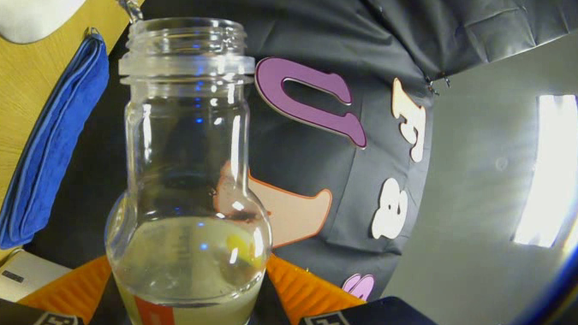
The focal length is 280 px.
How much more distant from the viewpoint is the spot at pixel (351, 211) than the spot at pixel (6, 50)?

0.701 m

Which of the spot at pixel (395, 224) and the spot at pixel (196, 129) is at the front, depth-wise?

The spot at pixel (196, 129)

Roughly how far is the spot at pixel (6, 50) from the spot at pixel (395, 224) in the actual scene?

1.167 m

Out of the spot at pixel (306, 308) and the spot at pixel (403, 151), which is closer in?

The spot at pixel (306, 308)

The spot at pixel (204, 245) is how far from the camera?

0.081 m

